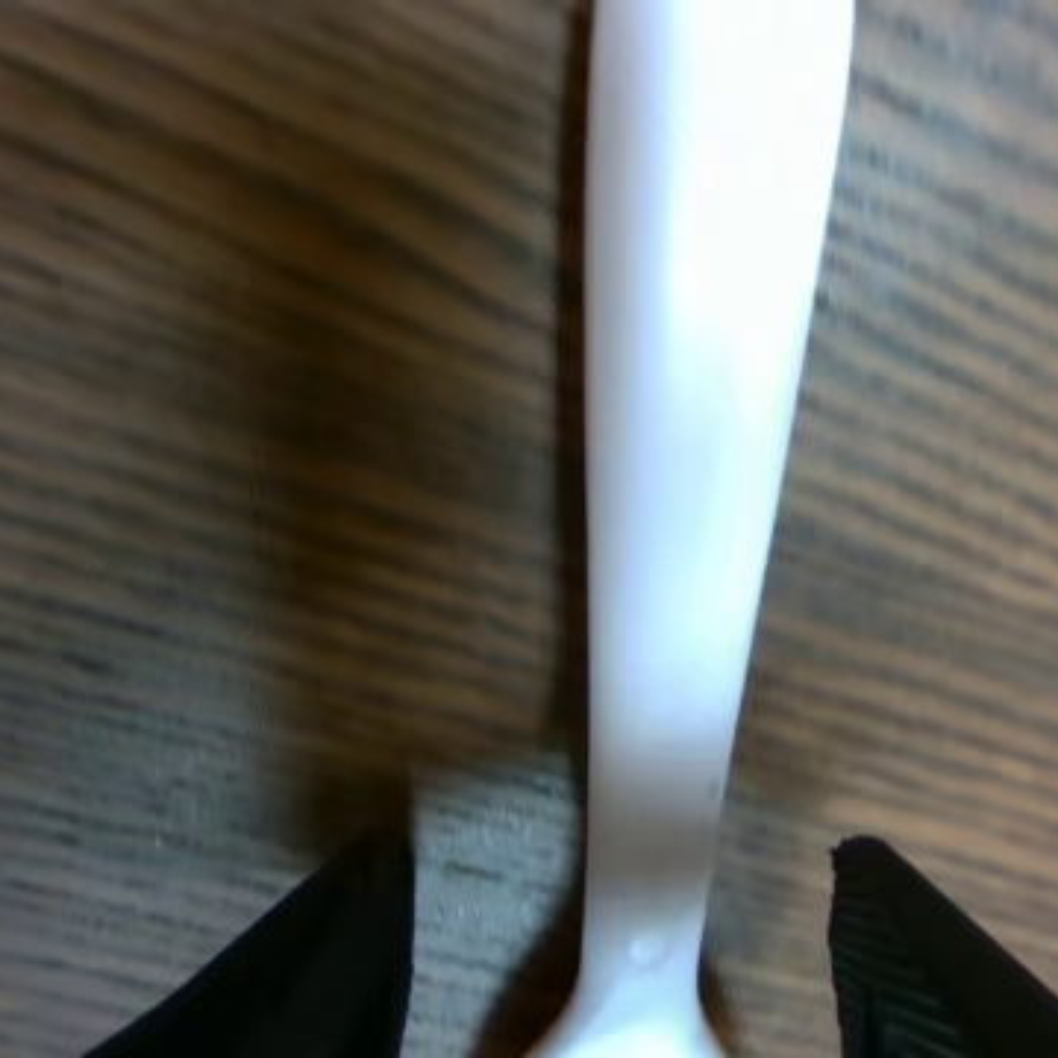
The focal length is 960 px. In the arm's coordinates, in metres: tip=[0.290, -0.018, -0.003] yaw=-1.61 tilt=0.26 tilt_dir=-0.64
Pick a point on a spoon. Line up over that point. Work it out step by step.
Spoon: pixel (721, 72)
Where the gripper would land: (618, 869)
Gap right in the image: about 0.008 m
Gap up in the image: about 0.073 m
Image right, in the arm's axes = (cos(yaw), sin(yaw)) = (cos(-1.61), sin(-1.61)) = (-0.039, -0.999)
Image up, in the arm's axes = (-sin(yaw), cos(yaw)) = (0.999, -0.039)
Move = gap right * image right + gap up * image up = 0.008 * (-0.039, -0.999) + 0.073 * (0.999, -0.039) = (0.073, -0.011) m
New position = tip + move = (0.290, -0.018) + (0.073, -0.011) = (0.363, -0.029) m
Distance to move = sqrt(0.073^2 + (-0.011)^2) = 0.074 m
Lined up to begin with (within 0.02 m)? 0.074 >= 0.02, so no
